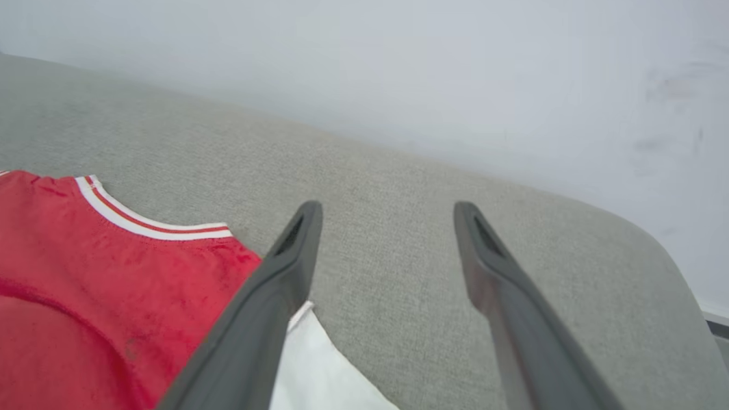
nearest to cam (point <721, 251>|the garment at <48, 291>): the garment at <48, 291>
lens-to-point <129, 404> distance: 7.0in
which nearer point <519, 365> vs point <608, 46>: point <519, 365>
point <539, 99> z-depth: 18.4in
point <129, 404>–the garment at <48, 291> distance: 4.0in
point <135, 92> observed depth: 18.1in
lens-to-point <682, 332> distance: 10.5in
